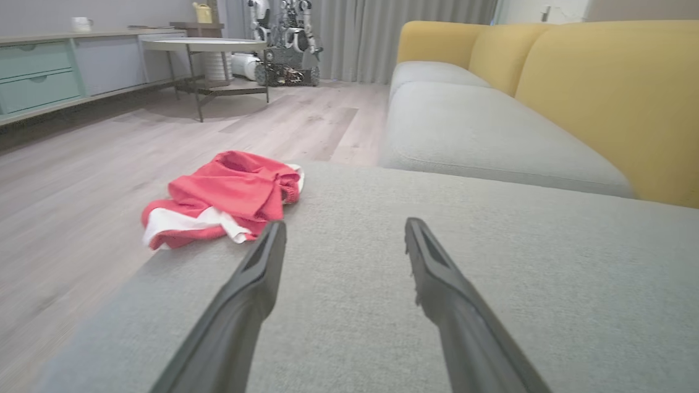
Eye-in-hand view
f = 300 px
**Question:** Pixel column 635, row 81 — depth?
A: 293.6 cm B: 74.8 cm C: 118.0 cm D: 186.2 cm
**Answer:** B

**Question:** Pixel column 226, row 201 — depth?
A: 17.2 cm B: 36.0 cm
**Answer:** B

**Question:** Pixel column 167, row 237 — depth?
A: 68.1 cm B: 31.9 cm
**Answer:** B

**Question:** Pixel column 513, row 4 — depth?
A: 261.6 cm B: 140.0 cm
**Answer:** A

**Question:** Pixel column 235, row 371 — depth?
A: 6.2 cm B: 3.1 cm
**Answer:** A

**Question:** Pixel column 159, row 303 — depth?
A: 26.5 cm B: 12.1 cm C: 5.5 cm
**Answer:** A

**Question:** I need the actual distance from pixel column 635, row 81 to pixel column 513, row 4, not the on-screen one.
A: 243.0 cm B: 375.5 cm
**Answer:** A

